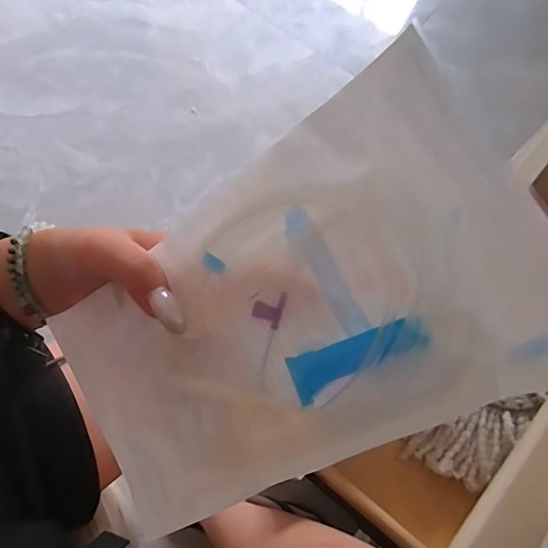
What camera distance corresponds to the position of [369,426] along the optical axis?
163mm

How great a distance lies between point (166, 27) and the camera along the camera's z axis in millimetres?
1058

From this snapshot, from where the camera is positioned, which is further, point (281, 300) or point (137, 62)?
point (137, 62)

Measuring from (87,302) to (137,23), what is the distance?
1023mm

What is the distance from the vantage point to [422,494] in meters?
0.571

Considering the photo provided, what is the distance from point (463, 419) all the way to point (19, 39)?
3.768ft

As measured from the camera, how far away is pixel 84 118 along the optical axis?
0.940m

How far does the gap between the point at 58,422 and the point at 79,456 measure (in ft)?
0.125

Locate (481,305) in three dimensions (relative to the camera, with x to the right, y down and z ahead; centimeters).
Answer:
(6.4, 1.1, 15.7)

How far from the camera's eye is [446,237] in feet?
0.537

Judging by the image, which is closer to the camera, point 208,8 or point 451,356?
point 451,356

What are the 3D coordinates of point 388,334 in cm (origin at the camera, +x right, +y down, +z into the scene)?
(3.7, 2.1, 16.2)

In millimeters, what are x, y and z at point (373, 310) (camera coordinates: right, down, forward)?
(34, 14, 172)

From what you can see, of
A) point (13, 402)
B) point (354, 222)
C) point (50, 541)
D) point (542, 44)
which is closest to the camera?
point (354, 222)

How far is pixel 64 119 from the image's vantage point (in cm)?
93.2

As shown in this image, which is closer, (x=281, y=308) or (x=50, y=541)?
(x=281, y=308)

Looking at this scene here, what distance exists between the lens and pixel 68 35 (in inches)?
41.09

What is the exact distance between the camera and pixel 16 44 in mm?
1037

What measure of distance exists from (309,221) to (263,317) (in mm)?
42

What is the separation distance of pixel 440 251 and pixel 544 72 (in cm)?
129.2

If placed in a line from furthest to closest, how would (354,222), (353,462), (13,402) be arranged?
(353,462), (13,402), (354,222)

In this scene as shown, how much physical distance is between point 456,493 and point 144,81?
0.932 meters

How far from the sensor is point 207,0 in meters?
1.079
